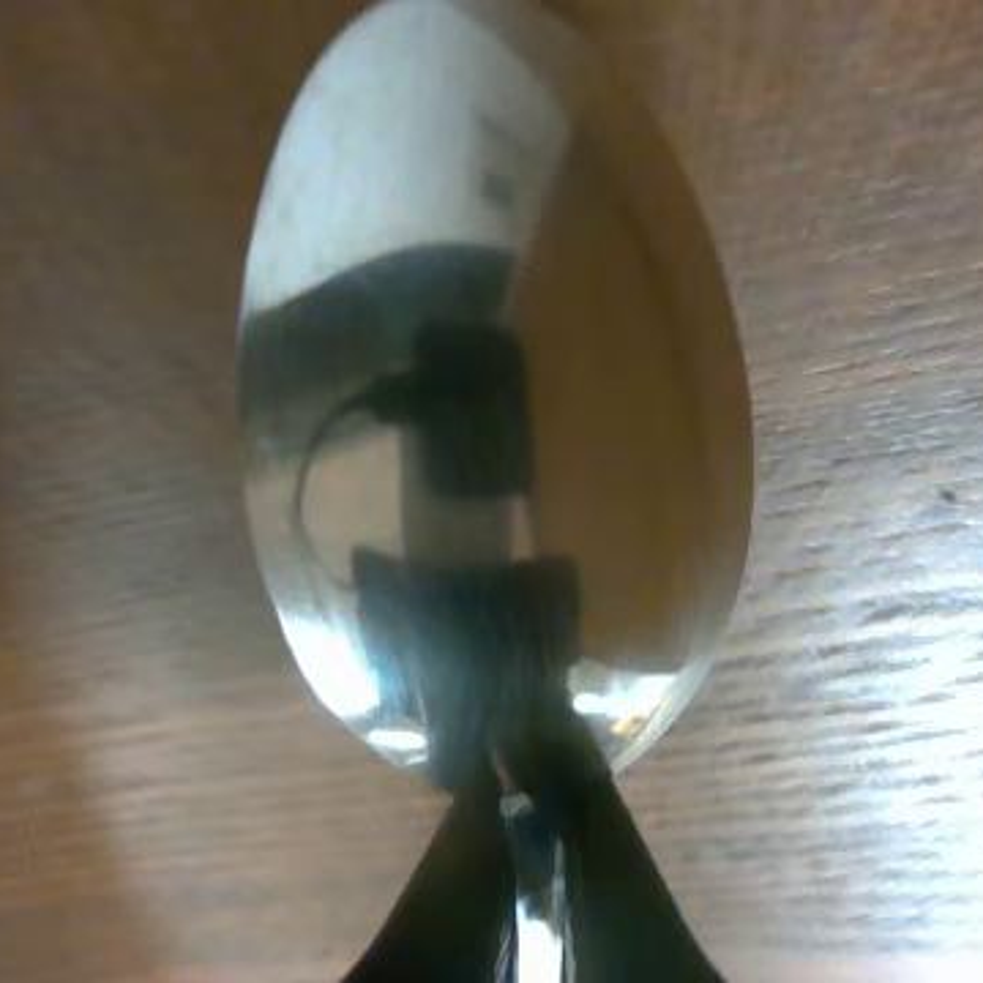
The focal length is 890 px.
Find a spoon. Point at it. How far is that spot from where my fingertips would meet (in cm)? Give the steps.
Where the fingertips would meet: pixel (530, 813), depth ≈ 9.5 cm
Spoon: pixel (495, 413), depth ≈ 8.3 cm
Ahead = object depth - fingertip depth = 8.3 - 9.5 = -1.2 cm
Right of the fingertips ≈ -0.3 cm
Down from the fingertips ≈ -4.2 cm
Straight-line distance = √(ahead² + right² + down²) = √((-1.2)² + (-0.3)² + (-4.2)²) = 4.4 cm
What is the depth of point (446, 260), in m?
0.08
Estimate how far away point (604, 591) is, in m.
0.09
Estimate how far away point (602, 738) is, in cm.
9.3
